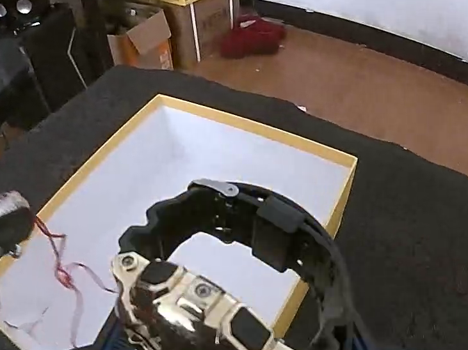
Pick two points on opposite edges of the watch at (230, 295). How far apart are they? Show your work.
Physical size ≈ 5.9 cm
Edges: (116, 303), (350, 287)
Size in pixels = √((350 - 116)² + (303 - 287)²) = 235 px
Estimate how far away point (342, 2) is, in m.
1.440
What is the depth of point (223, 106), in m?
0.602
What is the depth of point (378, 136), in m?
1.201
